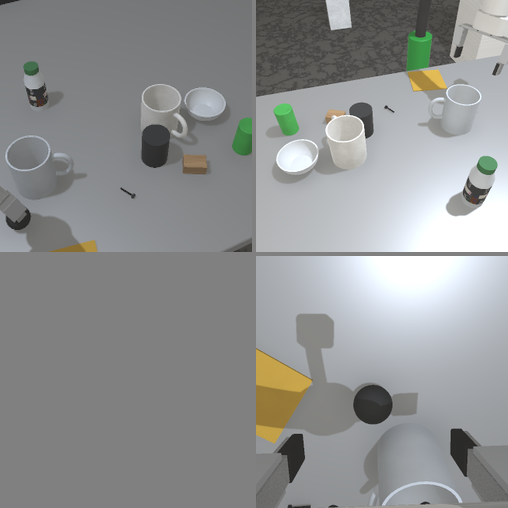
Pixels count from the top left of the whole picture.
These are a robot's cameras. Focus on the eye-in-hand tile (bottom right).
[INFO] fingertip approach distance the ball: 73 mm
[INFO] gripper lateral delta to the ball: 3 mm left
